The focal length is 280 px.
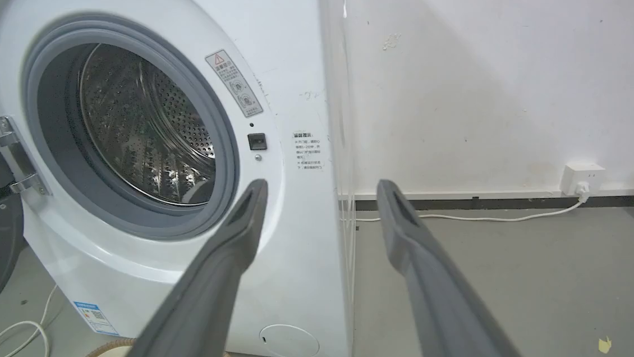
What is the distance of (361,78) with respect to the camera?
79.4 centimetres

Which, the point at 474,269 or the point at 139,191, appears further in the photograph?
the point at 474,269

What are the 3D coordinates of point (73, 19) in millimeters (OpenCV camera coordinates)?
(-296, -193, 312)

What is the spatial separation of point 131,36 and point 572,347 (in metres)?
0.904

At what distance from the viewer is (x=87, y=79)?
44.7 cm

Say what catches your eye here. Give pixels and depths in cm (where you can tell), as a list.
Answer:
- socket (582,170): 78.7 cm
- white cable (495,218)

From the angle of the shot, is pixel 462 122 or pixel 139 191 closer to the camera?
pixel 139 191

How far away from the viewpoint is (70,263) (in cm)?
51.3

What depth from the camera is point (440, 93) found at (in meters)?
0.775

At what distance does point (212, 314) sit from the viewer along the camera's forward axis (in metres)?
0.064

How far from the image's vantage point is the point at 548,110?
75.2cm

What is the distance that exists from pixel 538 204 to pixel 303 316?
840mm

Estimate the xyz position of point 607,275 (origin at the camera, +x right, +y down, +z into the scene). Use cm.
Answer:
(70.9, 23.8, 64.6)

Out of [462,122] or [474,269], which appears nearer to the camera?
[474,269]

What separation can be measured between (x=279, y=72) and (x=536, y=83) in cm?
78.4

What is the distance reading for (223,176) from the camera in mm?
379

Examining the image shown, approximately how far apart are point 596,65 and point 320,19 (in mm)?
853

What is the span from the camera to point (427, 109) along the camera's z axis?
2.620 ft
